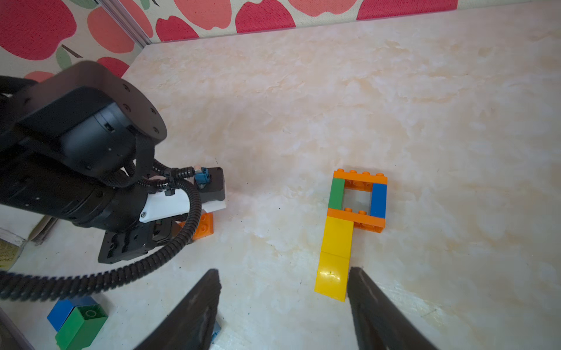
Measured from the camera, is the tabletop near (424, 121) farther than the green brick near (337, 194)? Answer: yep
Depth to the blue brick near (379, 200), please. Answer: It's roughly 23.2 cm from the lens.
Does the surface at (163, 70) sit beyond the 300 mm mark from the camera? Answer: yep
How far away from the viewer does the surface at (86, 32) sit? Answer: It's roughly 58.6 cm from the lens.
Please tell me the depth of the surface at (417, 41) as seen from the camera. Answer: I'd estimate 36.2 cm.
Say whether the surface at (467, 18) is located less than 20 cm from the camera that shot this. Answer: nope
